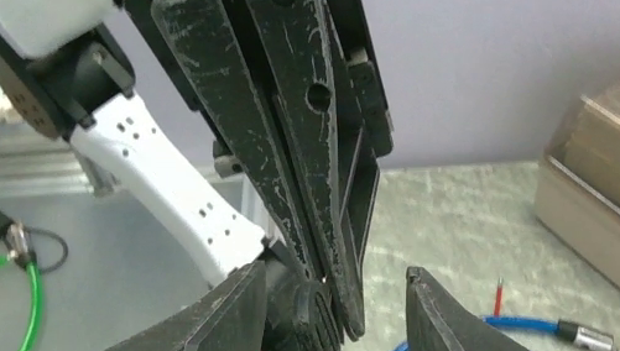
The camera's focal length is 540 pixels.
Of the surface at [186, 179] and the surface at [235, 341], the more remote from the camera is the surface at [186, 179].
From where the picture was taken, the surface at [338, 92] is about 20 centimeters away.
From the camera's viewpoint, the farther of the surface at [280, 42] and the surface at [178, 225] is the surface at [178, 225].
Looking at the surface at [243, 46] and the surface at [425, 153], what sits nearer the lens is the surface at [243, 46].
